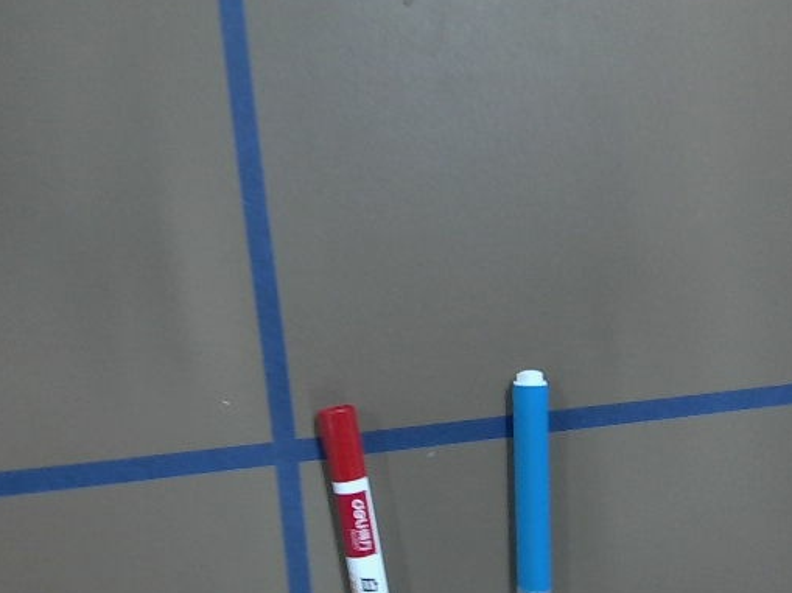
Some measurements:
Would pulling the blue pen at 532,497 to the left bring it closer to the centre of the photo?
yes
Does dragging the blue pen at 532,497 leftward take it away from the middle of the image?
no
